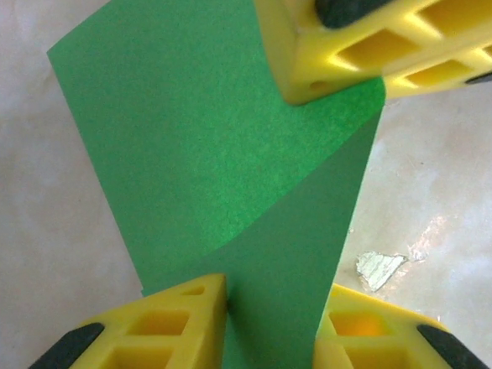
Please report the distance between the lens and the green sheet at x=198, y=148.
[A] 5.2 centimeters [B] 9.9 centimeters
B
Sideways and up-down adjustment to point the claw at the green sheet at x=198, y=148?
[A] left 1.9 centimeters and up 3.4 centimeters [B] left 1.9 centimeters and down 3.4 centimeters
A
